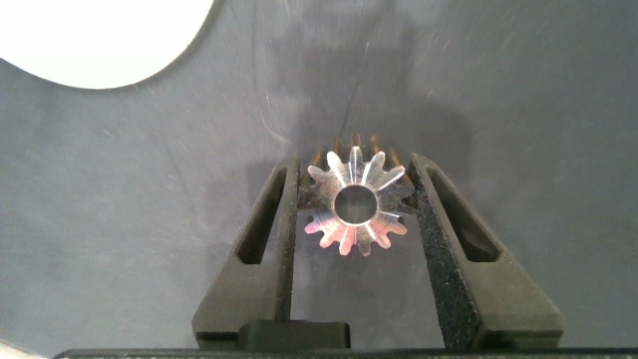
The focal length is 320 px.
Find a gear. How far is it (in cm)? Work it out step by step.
Location: (355, 179)
Endpoints: (355, 243), (359, 147)
Size in pixels = sqrt((359 - 355)^2 + (243 - 147)^2) = 96 px
Physical size: about 3.5 cm
Depth = focal length * physical size / size in pixels = 320 * 3.5 / 96 = 11.7 cm
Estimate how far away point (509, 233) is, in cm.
16.3
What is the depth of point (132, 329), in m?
0.209
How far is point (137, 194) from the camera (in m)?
0.171
